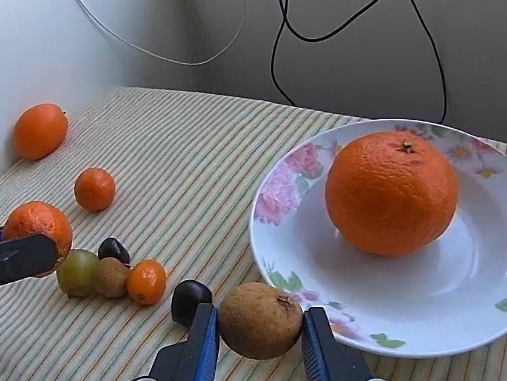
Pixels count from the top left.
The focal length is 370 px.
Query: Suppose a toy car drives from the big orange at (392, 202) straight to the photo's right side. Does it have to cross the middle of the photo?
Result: No
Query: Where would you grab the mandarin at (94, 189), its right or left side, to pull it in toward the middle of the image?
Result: Right
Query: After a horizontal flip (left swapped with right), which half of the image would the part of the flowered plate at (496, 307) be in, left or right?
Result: Left
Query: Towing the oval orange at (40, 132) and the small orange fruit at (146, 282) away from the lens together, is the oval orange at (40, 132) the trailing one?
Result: No
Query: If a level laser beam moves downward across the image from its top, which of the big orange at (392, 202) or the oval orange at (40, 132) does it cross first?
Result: The oval orange
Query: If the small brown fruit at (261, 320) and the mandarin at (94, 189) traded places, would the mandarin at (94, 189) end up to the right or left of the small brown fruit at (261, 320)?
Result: Right
